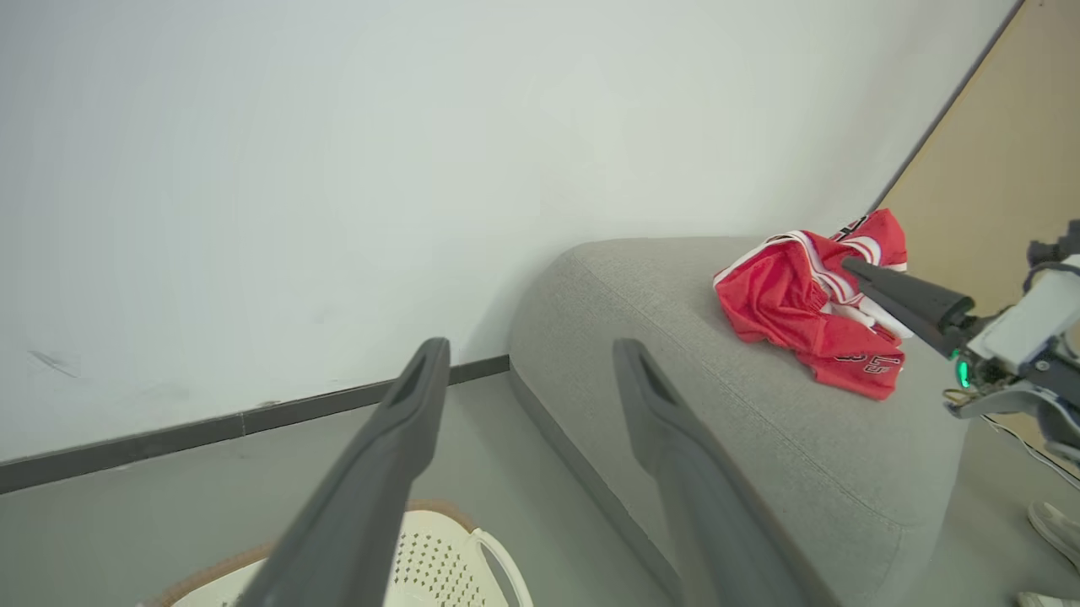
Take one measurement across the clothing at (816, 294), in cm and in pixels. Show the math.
True size ≈ 17.2 cm
Edge pixels: (801, 231), (838, 386)
Size in the image = √((838 - 801)² + (386 - 231)²) = 159 px
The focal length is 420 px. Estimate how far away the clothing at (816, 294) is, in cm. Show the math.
Depth = focal length × true size / size in the image = 420 × 17.2 / 159 = 45.4 cm
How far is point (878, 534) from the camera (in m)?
0.346
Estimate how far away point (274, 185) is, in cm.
38.4
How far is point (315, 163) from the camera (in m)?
0.393
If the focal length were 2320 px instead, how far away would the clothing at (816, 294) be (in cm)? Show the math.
Depth = focal length × true size / size in the image = 2320 × 17.2 / 159 = 251.0 cm
